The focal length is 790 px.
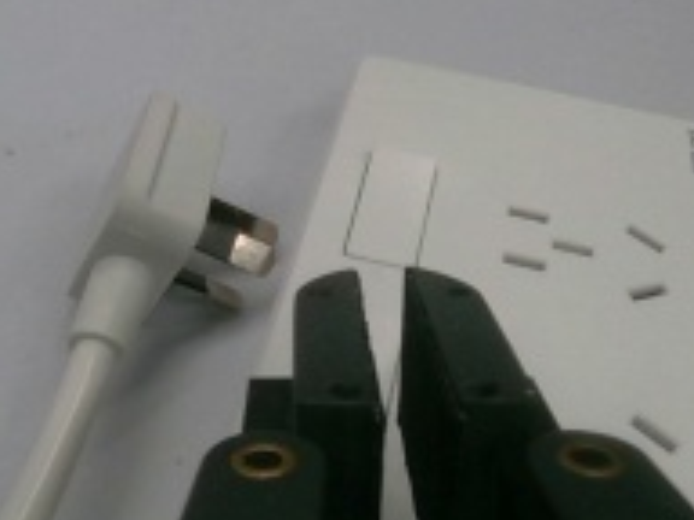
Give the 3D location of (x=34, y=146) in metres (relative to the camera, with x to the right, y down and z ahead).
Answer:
(-0.077, -0.028, 0.189)

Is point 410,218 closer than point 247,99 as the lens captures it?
Yes

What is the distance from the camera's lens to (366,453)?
7.4 centimetres

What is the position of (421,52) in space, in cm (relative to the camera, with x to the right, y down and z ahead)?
(2.1, -6.0, 23.1)

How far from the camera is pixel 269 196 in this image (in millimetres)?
187

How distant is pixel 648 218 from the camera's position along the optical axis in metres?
0.162

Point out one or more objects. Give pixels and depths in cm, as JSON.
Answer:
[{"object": "strip", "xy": [598, 334], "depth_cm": 14.1}]

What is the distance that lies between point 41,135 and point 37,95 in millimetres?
16

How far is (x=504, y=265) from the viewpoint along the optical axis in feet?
0.487

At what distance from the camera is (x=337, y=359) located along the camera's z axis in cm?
8.2

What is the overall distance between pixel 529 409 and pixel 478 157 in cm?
9.8

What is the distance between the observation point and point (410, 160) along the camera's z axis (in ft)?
0.533

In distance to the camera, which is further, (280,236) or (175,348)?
(280,236)

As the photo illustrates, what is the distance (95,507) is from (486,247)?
86mm

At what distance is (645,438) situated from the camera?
12.8cm

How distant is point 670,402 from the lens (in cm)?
13.3

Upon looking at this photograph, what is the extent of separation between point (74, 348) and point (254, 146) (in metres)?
0.085

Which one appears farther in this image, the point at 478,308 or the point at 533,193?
the point at 533,193
